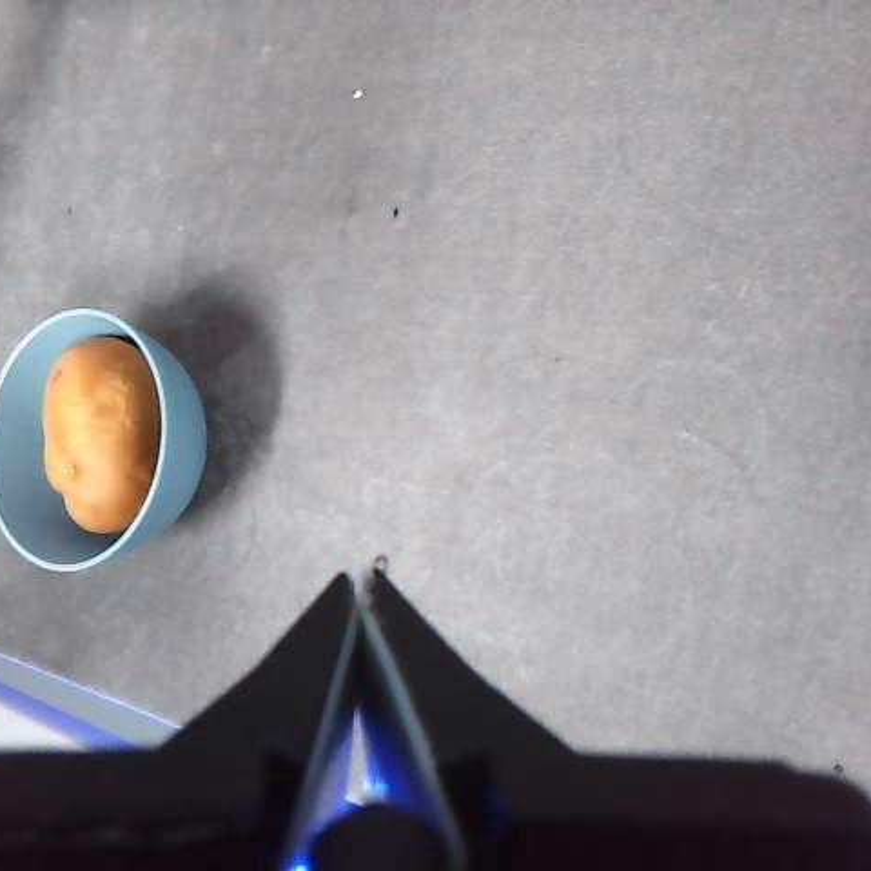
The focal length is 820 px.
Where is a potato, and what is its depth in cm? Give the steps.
Location: (100, 409)
Endpoints: (101, 338), (101, 532)
Span in pixels = 532 − 338 = 194 px
True span ≈ 9.1 cm
Distance = focal length × true span ÷ span in pixels = 820 × 9.1 ÷ 194 = 38.5 cm
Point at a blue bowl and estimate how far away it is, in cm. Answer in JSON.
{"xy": [28, 507], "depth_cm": 40.2}
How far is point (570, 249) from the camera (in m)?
0.328
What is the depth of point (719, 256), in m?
0.301
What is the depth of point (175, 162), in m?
0.439
